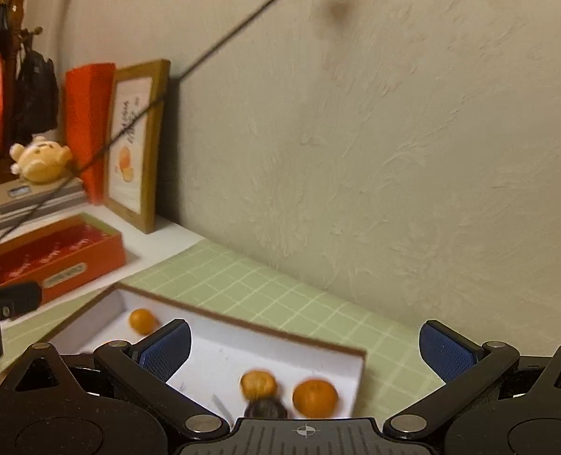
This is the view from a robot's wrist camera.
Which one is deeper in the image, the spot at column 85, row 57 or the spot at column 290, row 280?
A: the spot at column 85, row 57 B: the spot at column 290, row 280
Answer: A
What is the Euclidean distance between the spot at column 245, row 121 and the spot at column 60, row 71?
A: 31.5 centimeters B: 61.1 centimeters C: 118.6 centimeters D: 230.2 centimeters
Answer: C
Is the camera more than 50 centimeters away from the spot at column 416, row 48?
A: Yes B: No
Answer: B
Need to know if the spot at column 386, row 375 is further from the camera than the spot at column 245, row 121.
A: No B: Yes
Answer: A
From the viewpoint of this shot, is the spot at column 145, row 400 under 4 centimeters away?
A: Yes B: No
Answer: B
